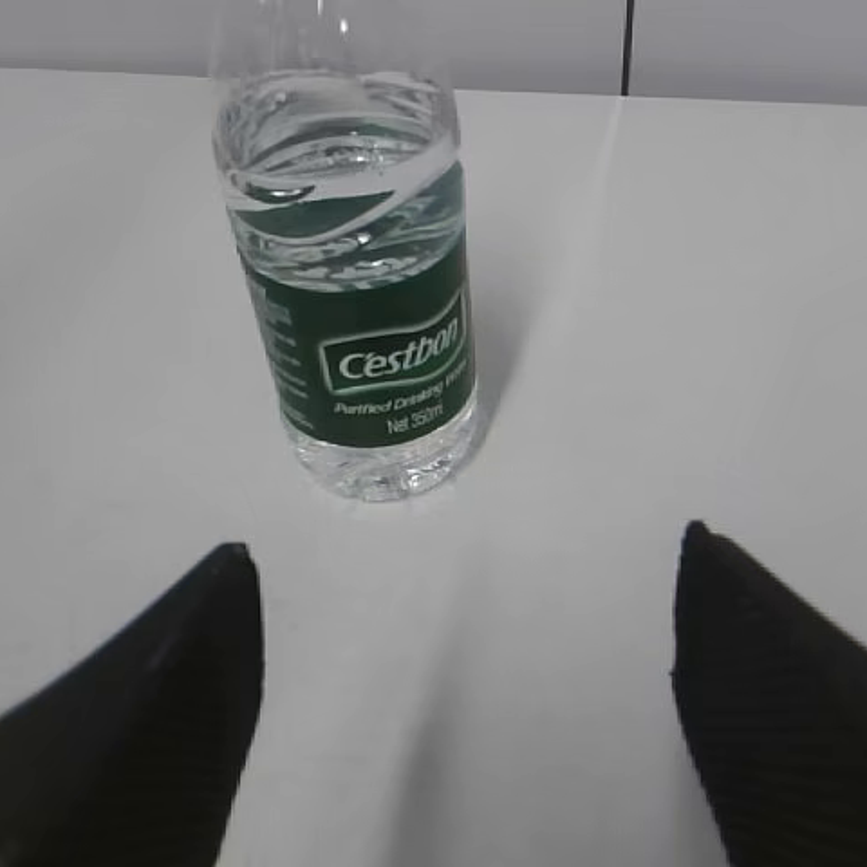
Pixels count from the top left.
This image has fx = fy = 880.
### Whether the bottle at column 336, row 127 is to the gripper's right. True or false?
False.

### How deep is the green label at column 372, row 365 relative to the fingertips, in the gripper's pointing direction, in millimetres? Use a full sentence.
The green label at column 372, row 365 lies ahead of the gripper tips, along the gripper axis, by 113 mm.

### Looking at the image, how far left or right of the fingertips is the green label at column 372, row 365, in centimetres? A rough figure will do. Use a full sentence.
The arm's lateral step to align the jaws with the green label at column 372, row 365 is 2 cm to the left.

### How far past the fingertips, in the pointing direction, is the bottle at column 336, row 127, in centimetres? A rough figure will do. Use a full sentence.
The forward distance from the fingertips along the gripper's axis to the bottle at column 336, row 127 is 11 cm.

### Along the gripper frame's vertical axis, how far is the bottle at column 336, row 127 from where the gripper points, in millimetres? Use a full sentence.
The gripper's vertical error to the bottle at column 336, row 127, expressed in its own frame, is 46 mm up.

